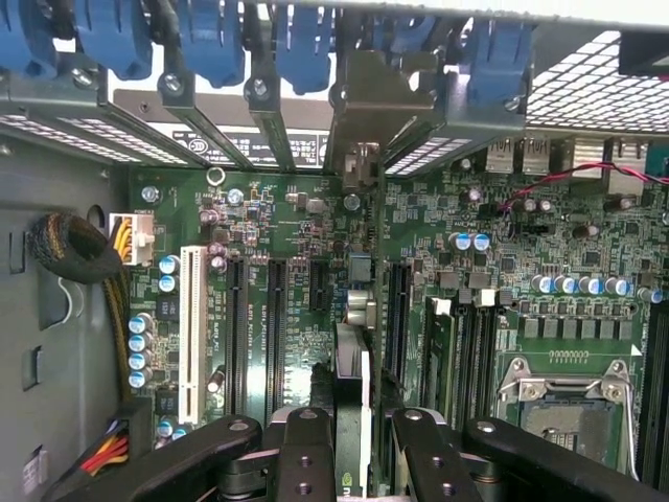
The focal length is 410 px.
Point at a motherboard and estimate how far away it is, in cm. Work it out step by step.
Position in the image: (516, 303)
Edge pixels: (132, 295), (648, 323)
Apparent size = √((648 - 132)² + (323 - 295)²) = 517 px
Actual size ≈ 27.3 cm
Distance from the camera = focal length · actual size / apparent size = 410 · 27.3 / 517 = 21.6 cm
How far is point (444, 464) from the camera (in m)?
0.083
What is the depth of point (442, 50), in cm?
9.4
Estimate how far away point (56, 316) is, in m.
0.161
